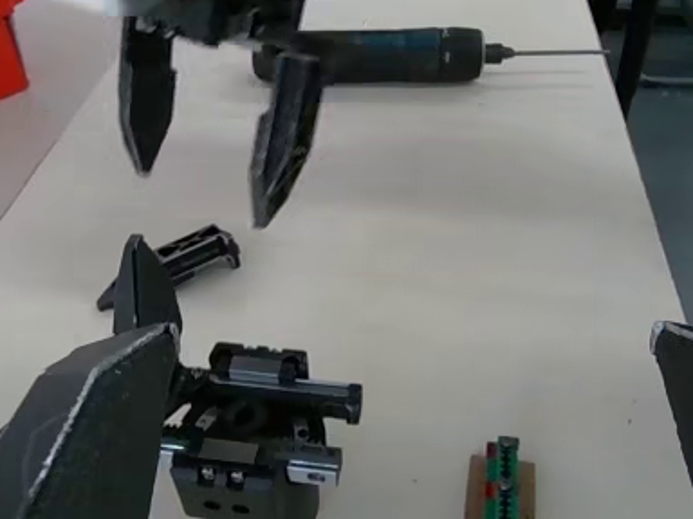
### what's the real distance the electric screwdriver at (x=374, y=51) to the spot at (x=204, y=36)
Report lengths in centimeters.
28.6 cm.

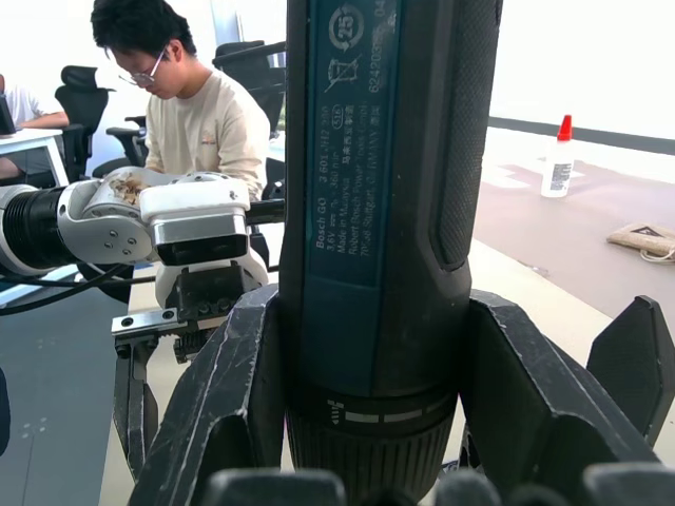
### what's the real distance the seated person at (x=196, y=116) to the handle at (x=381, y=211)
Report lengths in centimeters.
110.8 cm.

